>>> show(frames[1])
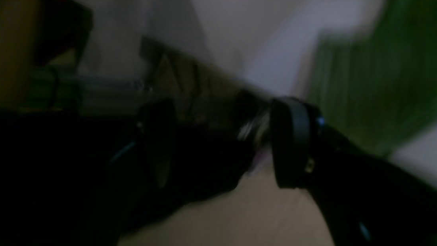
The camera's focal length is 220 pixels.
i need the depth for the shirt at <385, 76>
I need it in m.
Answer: 0.22
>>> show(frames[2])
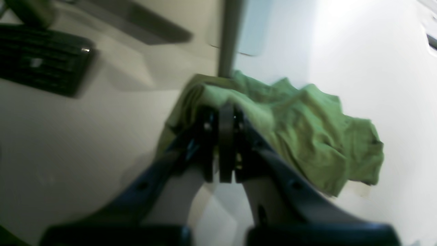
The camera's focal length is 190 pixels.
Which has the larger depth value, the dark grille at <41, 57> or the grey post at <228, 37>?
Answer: dark grille
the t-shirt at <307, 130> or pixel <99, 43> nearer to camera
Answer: t-shirt at <307, 130>
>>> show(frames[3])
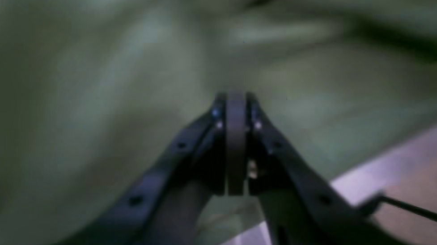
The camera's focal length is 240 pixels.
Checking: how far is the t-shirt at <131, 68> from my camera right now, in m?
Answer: 0.16
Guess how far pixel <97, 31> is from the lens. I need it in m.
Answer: 0.16
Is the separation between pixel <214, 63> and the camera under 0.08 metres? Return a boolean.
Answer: false
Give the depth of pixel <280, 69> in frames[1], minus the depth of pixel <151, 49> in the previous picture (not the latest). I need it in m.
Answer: -0.17
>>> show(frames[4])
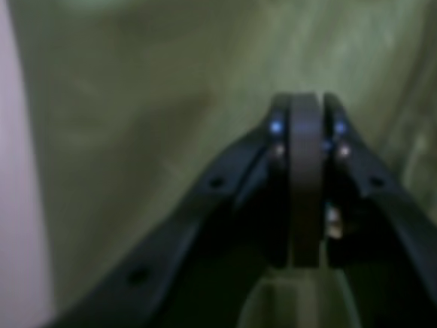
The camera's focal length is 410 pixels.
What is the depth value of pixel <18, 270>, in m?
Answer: 0.15
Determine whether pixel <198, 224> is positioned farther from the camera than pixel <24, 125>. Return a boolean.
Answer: false
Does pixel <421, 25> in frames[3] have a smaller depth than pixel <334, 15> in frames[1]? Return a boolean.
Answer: true
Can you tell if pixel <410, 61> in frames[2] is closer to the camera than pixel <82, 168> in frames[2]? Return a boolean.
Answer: false
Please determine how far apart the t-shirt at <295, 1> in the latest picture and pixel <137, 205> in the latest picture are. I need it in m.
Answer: 0.09
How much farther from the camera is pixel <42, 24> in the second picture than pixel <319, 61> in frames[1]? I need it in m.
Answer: 0.18
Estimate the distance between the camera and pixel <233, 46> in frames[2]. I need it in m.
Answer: 0.29
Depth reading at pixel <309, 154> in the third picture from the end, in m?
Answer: 0.37
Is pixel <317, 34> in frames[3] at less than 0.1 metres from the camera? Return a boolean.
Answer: false
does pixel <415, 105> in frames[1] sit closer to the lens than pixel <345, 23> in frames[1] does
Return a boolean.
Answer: true
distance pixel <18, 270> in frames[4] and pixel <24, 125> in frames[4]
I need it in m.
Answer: 0.05
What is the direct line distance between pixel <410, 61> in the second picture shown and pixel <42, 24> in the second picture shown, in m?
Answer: 0.89
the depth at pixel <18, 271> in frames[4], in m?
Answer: 0.15
